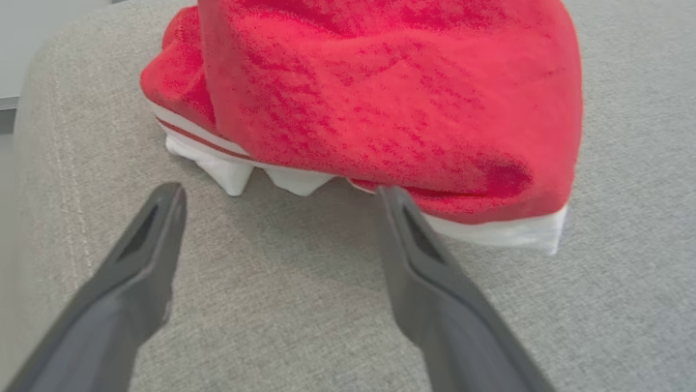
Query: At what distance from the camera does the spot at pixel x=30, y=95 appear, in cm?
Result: The spot at pixel x=30, y=95 appears at a camera distance of 29.6cm.
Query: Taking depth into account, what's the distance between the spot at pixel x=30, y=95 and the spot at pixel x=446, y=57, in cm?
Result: The distance of the spot at pixel x=30, y=95 from the spot at pixel x=446, y=57 is about 29.1cm.
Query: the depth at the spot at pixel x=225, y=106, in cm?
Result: From the viewpoint of this photo, the spot at pixel x=225, y=106 is 16.3cm away.
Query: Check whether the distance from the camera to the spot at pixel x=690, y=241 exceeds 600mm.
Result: Nope.
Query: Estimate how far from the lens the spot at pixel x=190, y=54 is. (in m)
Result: The camera sees the spot at pixel x=190, y=54 at a depth of 0.201m.
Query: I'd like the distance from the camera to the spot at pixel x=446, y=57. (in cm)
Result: From the viewpoint of this photo, the spot at pixel x=446, y=57 is 15.4cm away.
